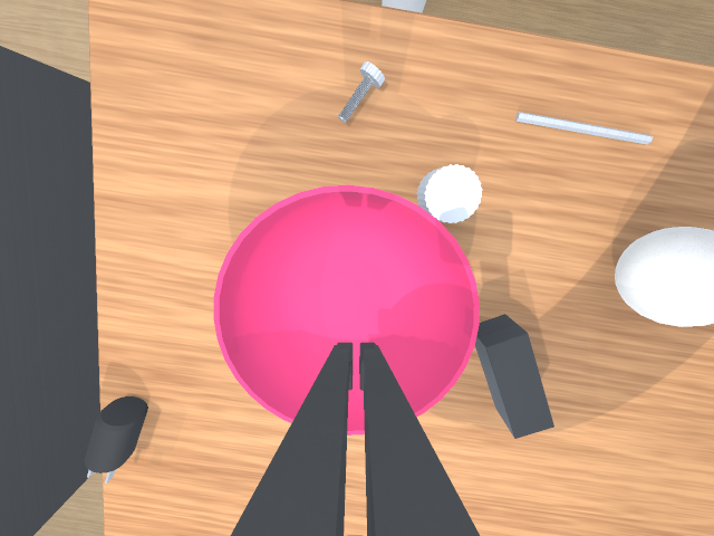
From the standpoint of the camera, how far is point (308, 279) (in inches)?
8.33

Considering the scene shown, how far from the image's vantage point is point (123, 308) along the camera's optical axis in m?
0.222

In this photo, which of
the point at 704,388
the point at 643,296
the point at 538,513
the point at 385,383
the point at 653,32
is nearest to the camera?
the point at 385,383

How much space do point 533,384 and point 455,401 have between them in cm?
5.9

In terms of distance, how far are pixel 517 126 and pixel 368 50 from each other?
0.098m

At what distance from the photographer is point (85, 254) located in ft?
2.032

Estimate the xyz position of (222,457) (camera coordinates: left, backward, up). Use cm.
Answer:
(10.5, -25.0, -14.7)

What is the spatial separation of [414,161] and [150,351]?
225 mm

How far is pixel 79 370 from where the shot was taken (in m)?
0.650

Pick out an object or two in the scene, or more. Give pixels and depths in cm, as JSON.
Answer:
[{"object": "bowl", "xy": [345, 293], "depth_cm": 21.4}, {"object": "cap", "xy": [450, 193], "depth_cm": 17.7}, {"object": "block", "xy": [513, 376], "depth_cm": 19.6}, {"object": "charger", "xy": [115, 436], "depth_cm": 21.0}, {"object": "bolt", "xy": [364, 86], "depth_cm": 18.0}, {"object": "ball", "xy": [669, 276], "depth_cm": 16.6}]

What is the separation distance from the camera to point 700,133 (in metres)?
0.193

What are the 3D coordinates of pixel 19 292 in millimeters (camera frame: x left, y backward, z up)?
(533, -505, -38)

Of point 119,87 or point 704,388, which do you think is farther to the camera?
point 704,388

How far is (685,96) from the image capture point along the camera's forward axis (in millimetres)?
188

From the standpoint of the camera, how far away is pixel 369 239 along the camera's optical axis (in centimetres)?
20.3

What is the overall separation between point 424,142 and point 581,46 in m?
0.101

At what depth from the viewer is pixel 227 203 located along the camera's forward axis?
0.205 m

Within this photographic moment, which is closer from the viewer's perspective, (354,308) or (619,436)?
(354,308)
